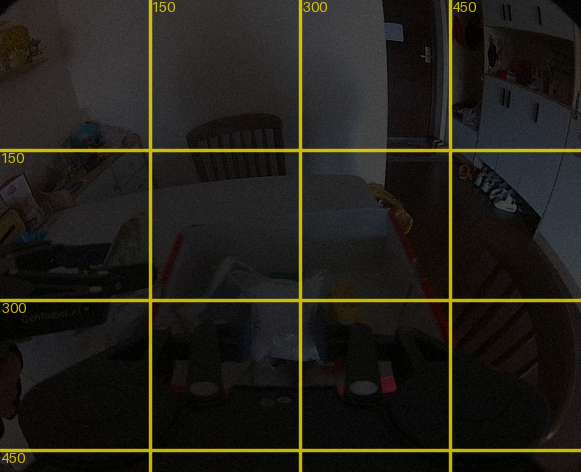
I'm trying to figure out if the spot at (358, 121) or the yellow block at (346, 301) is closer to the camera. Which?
Between the spot at (358, 121) and the yellow block at (346, 301), the one more in the foreground is the yellow block at (346, 301).

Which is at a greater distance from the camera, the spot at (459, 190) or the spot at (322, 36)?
Looking at the spot at (459, 190) and the spot at (322, 36), the one further back is the spot at (459, 190).

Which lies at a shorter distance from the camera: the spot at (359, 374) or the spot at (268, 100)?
Comparing the spot at (359, 374) and the spot at (268, 100), the smaller distance from the camera belongs to the spot at (359, 374).

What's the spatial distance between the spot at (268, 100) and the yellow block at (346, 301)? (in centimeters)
Between the spot at (268, 100) and the yellow block at (346, 301), the distance is 111.0 centimeters.

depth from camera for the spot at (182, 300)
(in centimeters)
The spot at (182, 300) appears at a camera distance of 30.4 centimeters.

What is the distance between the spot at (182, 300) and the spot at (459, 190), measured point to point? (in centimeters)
The direct distance between the spot at (182, 300) and the spot at (459, 190) works out to 224.5 centimeters.

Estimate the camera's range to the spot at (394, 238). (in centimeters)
The distance between the lens and the spot at (394, 238) is 30.1 centimeters.

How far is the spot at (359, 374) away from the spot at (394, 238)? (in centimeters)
A string stretched from the spot at (359, 374) to the spot at (394, 238) would measure 26.6 centimeters.

